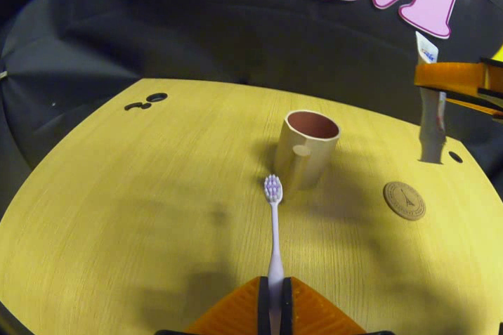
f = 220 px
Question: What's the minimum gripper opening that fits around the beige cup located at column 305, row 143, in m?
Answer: Roughly 0.071 m

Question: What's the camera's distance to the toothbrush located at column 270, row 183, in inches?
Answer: Roughly 6.8 in

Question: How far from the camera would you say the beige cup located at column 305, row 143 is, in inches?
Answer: Roughly 10.3 in

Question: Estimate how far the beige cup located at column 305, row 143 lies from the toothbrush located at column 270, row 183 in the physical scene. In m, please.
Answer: Roughly 0.110 m

